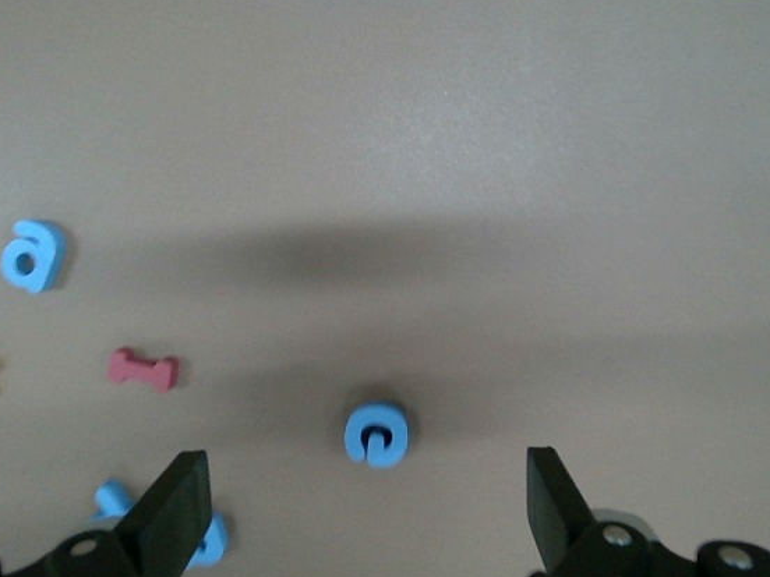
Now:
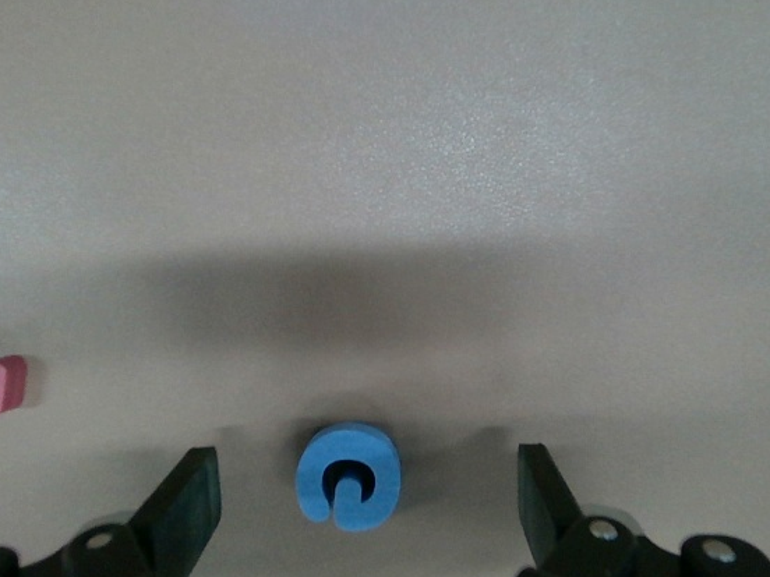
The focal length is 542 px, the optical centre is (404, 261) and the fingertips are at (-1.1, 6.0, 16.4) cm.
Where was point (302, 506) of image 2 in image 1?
[348, 450]
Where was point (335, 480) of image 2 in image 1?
[367, 437]
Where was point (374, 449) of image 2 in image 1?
[393, 418]
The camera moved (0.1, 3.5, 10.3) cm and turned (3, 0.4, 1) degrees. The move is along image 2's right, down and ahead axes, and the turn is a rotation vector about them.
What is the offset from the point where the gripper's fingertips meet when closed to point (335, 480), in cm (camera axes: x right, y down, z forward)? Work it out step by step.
Same point in image 1: (367, 437)
Lens distortion: small, but the shift is too small to rely on once the turn is undone
Depth by eye ≈ 16.1 cm
Right of the camera = (x - centre x) × depth / focal length = (335 - 404) × 16.1 / 542 = -2.0 cm
Down from the camera = (y - centre y) × depth / focal length = (480 - 261) × 16.1 / 542 = 6.5 cm
From the fingertips = (right, down, depth) - fingertips = (-2.0, 6.5, 16.1) - (-1.1, 6.0, 16.4) = (-0.9, 0.5, -0.3) cm
Between the fingers? yes
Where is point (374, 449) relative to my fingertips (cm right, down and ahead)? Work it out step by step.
Same point in image 1: (393, 418)
Lens distortion: small, but the shift is too small to rely on once the turn is undone
Depth by eye ≈ 15.3 cm
Right of the camera = (x - centre x) × depth / focal length = (374 - 404) × 15.3 / 542 = -0.8 cm
Down from the camera = (y - centre y) × depth / focal length = (449 - 261) × 15.3 / 542 = 5.3 cm
From the fingertips = (right, down, depth) - fingertips = (-0.8, 5.3, 15.3) - (-1.1, 6.0, 16.4) = (0.3, -0.7, -1.1) cm
Between the fingers? yes
